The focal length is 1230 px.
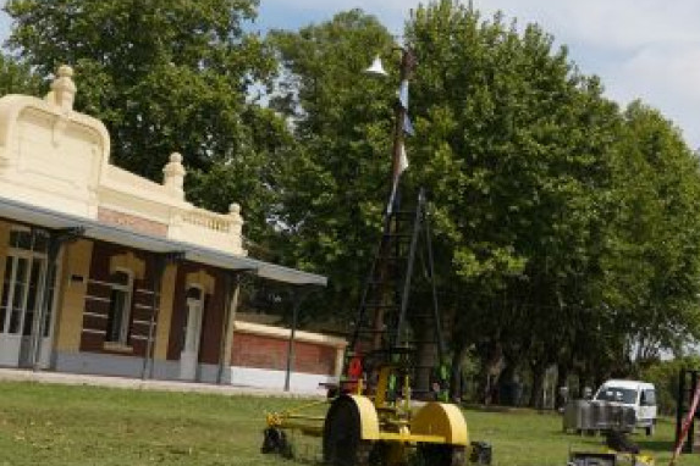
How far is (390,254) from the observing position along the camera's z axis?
1550 centimetres

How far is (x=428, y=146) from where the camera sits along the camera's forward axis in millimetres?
41284

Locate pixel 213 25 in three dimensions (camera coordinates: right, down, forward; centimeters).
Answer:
(-597, -911, 5385)

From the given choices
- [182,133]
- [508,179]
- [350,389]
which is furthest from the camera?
[182,133]

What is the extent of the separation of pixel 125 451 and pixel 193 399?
16.2 meters

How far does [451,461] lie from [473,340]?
32555 mm

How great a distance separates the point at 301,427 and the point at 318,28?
159 ft

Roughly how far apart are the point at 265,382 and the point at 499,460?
23.6m

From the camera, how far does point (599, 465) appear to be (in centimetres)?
1771

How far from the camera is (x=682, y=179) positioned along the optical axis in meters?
52.5

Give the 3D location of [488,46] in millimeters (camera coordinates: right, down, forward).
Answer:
(4947, -6677, 43925)

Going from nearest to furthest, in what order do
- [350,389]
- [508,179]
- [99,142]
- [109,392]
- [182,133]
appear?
[350,389]
[109,392]
[99,142]
[508,179]
[182,133]

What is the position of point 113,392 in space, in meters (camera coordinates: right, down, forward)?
(-5.52, 3.71, 29.06)

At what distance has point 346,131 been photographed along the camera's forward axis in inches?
1756

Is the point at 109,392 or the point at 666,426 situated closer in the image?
the point at 109,392

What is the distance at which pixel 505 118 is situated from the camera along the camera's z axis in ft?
138

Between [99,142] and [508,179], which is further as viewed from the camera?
[508,179]

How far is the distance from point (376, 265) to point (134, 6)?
39.1 meters

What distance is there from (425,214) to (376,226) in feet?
87.6

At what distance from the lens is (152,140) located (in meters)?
52.0

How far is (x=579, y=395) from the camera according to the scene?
60.5m

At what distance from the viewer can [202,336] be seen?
40506 mm
